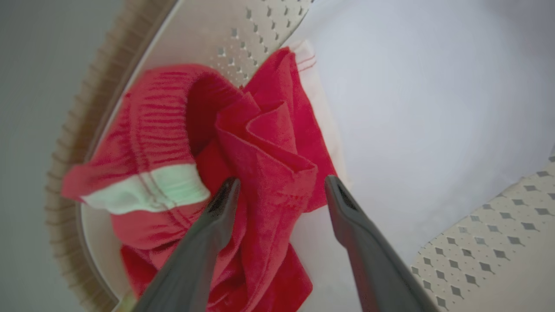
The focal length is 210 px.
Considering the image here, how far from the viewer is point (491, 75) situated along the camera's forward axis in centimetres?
13.3

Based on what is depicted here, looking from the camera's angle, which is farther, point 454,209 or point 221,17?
point 454,209

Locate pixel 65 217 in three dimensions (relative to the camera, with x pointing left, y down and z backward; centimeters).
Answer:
(10.4, 2.5, -9.8)

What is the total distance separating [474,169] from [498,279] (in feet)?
0.237

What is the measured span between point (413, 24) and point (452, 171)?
0.355 ft

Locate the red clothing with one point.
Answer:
(269, 143)

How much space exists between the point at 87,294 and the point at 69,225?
0.035m

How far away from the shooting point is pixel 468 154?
147mm

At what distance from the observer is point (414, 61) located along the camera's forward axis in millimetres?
145

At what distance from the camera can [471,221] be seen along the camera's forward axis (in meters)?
0.147

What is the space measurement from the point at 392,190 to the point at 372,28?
0.400ft

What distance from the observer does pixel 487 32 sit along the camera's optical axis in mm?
128

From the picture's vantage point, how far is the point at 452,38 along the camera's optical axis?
13.6cm

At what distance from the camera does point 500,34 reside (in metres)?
0.126

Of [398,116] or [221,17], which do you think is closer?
[221,17]

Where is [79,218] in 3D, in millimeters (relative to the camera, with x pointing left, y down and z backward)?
(102, 27, -103)

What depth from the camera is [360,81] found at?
0.157 metres
